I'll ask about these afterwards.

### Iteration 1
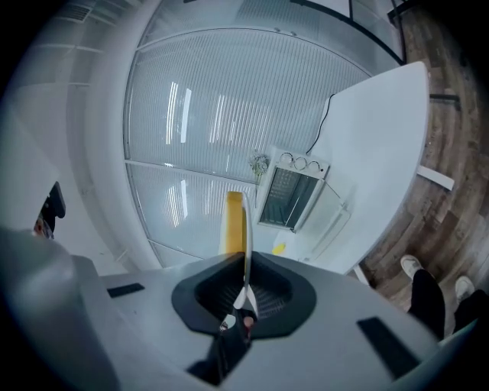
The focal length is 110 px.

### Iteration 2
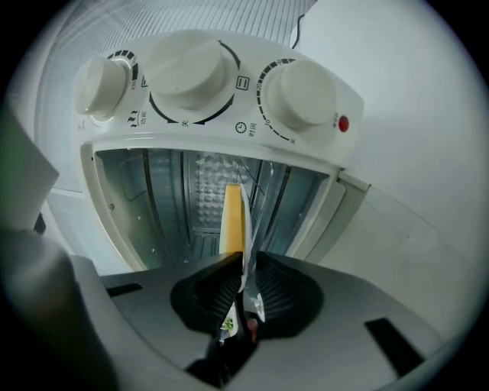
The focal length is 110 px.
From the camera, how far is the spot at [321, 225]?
Around 4.5 in.
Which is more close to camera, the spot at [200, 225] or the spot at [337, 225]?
The spot at [337, 225].
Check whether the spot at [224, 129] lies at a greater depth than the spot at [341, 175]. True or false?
False.
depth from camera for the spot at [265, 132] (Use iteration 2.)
Around 2.6 in.
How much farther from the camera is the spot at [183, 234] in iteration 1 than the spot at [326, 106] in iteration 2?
40.4 in.
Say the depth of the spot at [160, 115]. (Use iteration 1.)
Around 24.1 in.
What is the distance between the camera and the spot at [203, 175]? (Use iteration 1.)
Around 30.8 in.
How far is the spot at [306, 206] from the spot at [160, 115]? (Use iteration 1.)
Around 43.2 in.
